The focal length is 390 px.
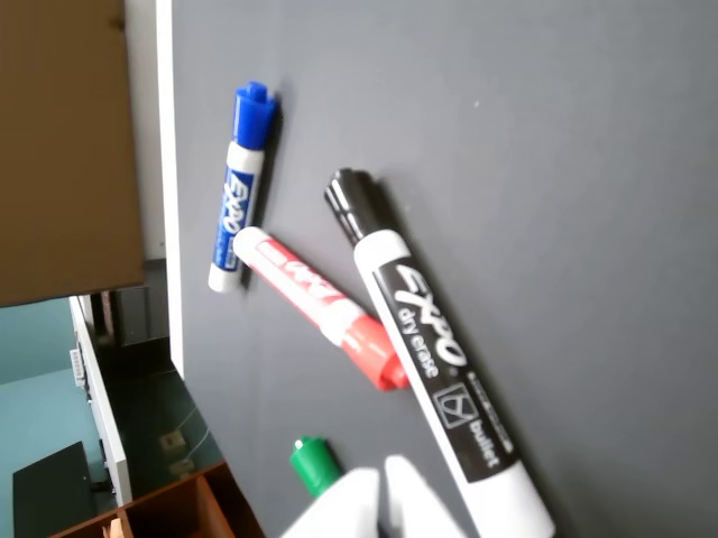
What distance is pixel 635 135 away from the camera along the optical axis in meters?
0.074

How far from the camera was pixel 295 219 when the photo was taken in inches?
7.17

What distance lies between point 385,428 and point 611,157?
0.389 ft

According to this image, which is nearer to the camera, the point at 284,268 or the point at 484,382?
the point at 484,382

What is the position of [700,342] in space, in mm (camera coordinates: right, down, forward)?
(64, 12, 71)

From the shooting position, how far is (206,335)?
334 millimetres

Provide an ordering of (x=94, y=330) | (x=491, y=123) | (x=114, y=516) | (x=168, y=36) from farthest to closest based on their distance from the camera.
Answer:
(x=94, y=330) > (x=114, y=516) > (x=168, y=36) > (x=491, y=123)

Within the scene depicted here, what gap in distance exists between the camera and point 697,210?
2.71 inches

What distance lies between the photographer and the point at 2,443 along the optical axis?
2.274 metres

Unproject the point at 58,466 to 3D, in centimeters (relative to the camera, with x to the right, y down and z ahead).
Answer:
(-160.3, 103.3, 206.7)

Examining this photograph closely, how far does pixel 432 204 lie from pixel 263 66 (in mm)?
124

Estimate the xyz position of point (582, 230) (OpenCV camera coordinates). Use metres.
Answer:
(0.049, -0.010, 0.085)

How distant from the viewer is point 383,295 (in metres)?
0.114

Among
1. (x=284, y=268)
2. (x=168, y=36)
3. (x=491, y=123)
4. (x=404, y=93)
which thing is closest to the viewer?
(x=491, y=123)

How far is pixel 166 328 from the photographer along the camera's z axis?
2706mm

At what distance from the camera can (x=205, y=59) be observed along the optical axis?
24.2 cm

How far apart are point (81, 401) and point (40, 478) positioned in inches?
30.05

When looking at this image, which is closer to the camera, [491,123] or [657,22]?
[657,22]

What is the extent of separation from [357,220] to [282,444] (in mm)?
175

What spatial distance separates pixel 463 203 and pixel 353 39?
7.2 centimetres

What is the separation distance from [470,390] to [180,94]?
30.3 centimetres

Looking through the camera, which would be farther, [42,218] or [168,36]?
[42,218]

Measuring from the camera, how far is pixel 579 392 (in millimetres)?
91
